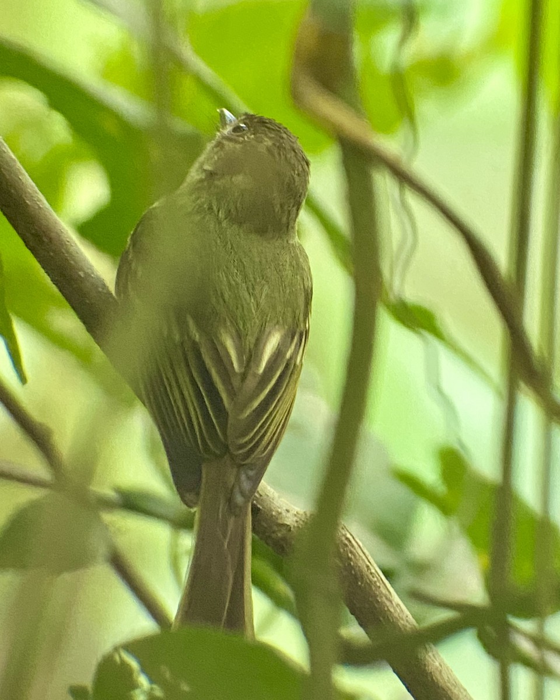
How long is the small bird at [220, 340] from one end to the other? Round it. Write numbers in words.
fourteen centimetres

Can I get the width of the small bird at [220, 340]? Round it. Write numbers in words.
five centimetres

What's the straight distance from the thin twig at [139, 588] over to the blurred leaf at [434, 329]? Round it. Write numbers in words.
nine centimetres

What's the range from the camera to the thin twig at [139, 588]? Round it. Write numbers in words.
thirty-four centimetres

